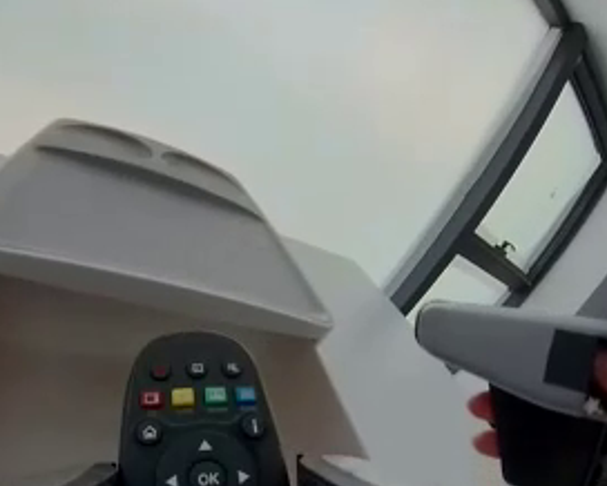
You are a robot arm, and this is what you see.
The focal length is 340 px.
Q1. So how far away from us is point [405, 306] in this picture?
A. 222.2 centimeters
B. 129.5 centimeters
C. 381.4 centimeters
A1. B

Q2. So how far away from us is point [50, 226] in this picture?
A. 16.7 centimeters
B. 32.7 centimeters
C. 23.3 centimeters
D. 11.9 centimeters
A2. D

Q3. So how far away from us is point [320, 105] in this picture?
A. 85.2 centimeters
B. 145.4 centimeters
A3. A

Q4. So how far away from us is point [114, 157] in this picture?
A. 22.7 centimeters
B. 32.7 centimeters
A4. A

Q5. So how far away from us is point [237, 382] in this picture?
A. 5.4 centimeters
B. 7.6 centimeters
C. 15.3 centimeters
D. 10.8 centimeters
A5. D

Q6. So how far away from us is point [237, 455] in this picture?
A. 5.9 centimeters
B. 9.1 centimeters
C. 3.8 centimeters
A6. B

